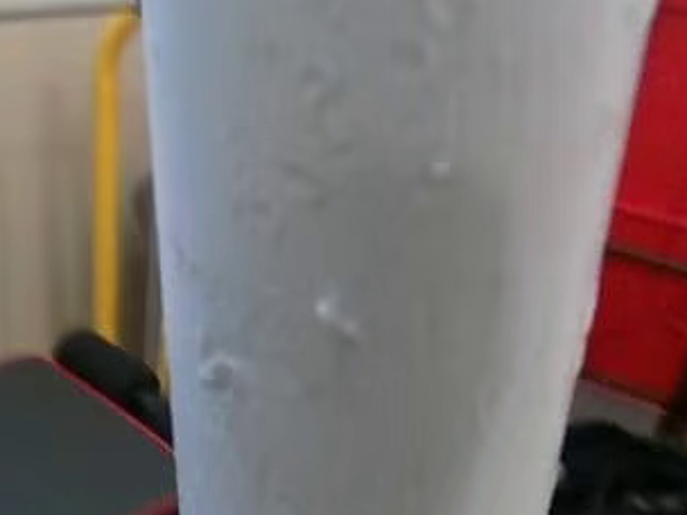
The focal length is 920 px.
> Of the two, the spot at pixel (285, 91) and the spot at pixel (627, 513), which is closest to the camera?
spot at pixel (285, 91)
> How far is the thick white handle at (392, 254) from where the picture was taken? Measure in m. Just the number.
0.055
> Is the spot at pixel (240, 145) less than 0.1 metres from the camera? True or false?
true
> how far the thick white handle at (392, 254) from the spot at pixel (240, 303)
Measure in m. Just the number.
0.010
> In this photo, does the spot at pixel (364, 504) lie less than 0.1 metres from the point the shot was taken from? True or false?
true
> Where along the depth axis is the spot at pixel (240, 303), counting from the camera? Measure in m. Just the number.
0.058
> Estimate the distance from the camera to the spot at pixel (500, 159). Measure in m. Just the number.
0.055
